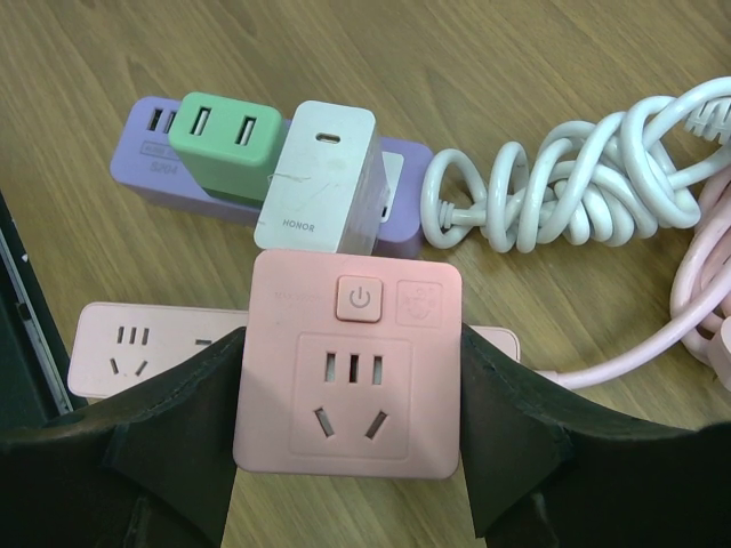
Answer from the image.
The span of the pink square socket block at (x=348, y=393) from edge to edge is 5.7 centimetres.
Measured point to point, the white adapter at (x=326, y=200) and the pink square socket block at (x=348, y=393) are 6.2 centimetres apart.
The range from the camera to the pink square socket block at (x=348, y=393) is 11.8 centimetres.
